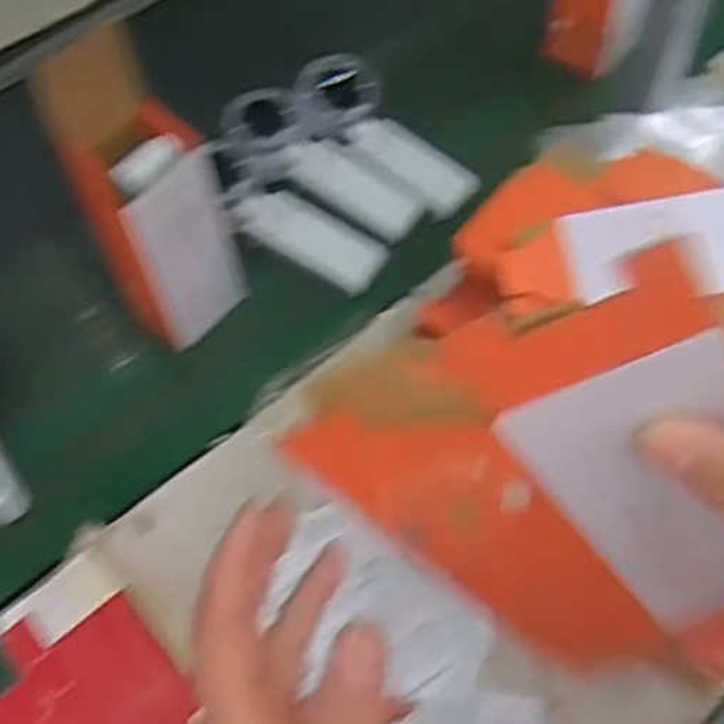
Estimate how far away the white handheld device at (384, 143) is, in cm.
73.5
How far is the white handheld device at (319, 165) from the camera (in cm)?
73.9
